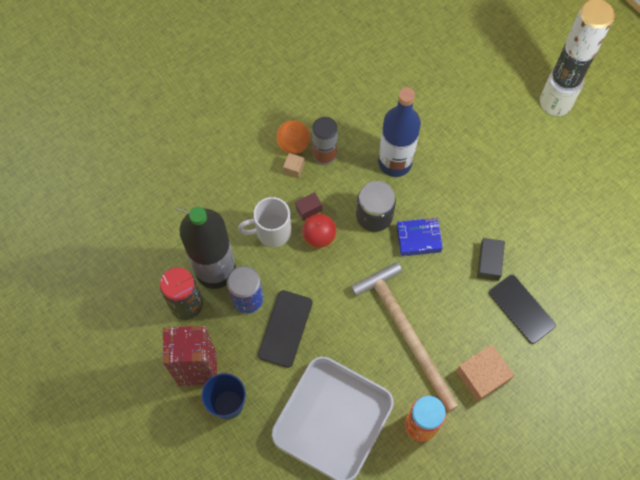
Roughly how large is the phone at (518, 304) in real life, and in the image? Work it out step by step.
Physical span ≈ 14.1 cm
Edges: (500, 282), (544, 335)
Apparent span = √((544 − 500)² + (335 − 282)²) = 69 px
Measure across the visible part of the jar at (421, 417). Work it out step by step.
Physical span ≈ 6.2 cm
Edges: (409, 411), (440, 426)
Apparent span = √((440 − 409)² + (426 − 411)²) = 34 px
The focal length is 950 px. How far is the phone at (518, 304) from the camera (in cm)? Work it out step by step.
Distance = focal length × physical span / apparent span = 950 × 14.1 / 69 = 194.1 cm
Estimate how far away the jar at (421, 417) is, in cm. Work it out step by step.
Distance = focal length × physical span / apparent span = 950 × 6.2 / 34 = 173.2 cm
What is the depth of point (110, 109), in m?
2.148
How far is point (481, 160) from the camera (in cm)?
210.3
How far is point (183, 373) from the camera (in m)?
1.821
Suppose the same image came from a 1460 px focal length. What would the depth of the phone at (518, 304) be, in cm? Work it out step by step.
Distance = focal length × physical span / apparent span = 1460 × 14.1 / 69 = 298.3 cm
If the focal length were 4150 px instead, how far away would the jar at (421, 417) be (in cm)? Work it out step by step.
Distance = focal length × physical span / apparent span = 4150 × 6.2 / 34 = 756.8 cm
